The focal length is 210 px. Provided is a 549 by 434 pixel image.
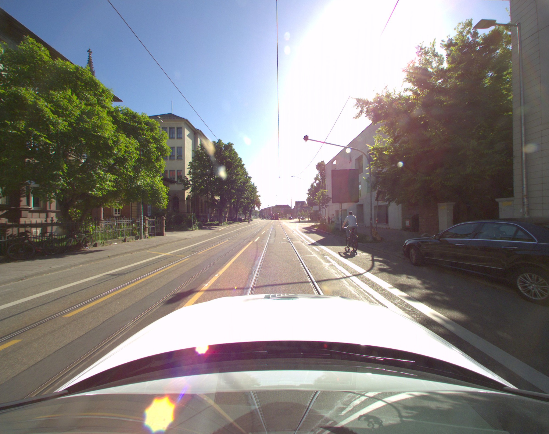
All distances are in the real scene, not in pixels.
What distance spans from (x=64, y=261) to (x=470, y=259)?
13.0 metres

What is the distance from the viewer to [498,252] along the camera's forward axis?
4.10 meters

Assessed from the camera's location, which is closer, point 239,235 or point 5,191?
point 5,191

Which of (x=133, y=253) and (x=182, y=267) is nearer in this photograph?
(x=182, y=267)

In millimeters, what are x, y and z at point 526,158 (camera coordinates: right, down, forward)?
(9704, -2206, 8022)

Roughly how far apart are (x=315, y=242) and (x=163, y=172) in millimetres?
12182

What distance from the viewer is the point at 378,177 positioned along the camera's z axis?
14478 millimetres

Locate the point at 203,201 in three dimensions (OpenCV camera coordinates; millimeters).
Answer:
(-16571, -3141, 45584)

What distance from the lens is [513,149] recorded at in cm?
848

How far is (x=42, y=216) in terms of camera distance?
1419 cm

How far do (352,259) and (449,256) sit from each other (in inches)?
110

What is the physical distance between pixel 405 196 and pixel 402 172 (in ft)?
5.38

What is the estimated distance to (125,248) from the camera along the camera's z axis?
446 inches

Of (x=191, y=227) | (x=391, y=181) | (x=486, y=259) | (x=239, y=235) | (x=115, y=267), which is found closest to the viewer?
(x=486, y=259)

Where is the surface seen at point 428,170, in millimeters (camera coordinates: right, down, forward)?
(7928, -2364, 10878)

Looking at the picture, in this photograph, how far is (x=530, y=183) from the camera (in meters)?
7.93

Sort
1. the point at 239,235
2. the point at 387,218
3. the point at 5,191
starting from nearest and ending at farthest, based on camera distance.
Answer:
the point at 5,191, the point at 239,235, the point at 387,218

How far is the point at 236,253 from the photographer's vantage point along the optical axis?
8.79 meters

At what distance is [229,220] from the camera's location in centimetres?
5861

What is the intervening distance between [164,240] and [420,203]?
58.6ft

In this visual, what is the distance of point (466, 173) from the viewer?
9.64m

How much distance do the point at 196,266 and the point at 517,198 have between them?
12679mm

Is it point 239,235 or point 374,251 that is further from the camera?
point 239,235
